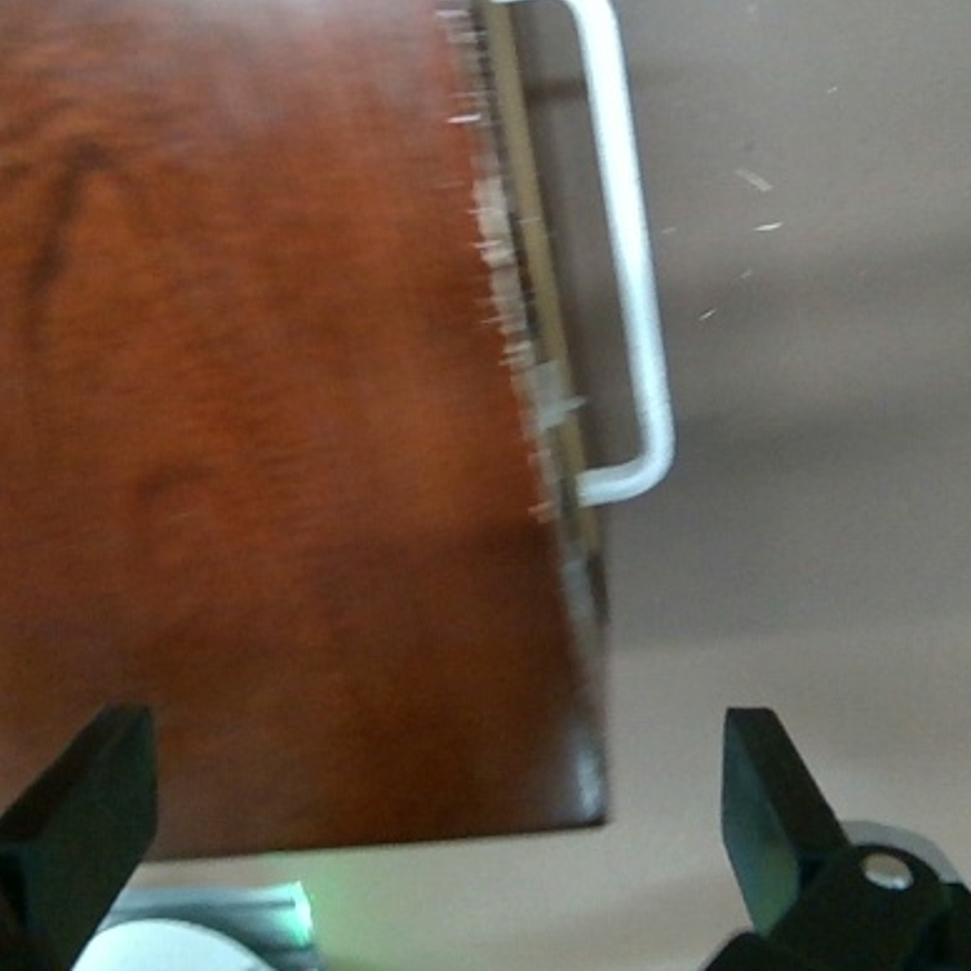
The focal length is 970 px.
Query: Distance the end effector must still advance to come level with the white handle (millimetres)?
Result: 177
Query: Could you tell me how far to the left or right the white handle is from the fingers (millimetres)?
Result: right: 47
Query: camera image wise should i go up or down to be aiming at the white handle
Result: up
